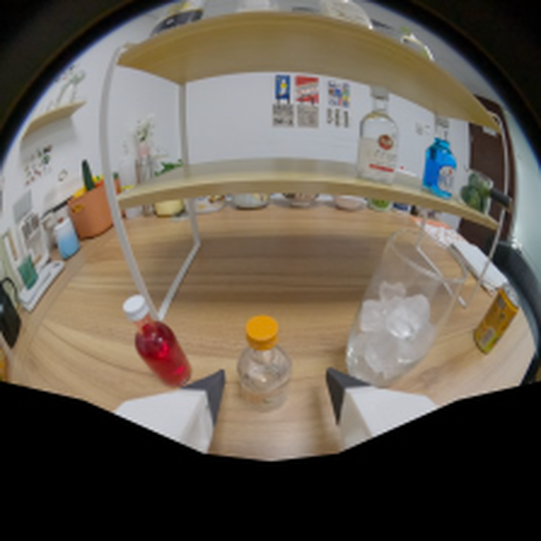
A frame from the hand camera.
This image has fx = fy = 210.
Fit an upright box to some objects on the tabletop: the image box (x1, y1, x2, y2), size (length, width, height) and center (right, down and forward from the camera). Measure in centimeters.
- clear bottle with orange cap: [237, 316, 292, 411]; [3.5, 2.6, 9.7]; [-0.4, 7.5, 13.3] cm
- red liquid bottle: [123, 295, 191, 386]; [3.6, 2.4, 9.7]; [-8.8, 6.6, 14.7] cm

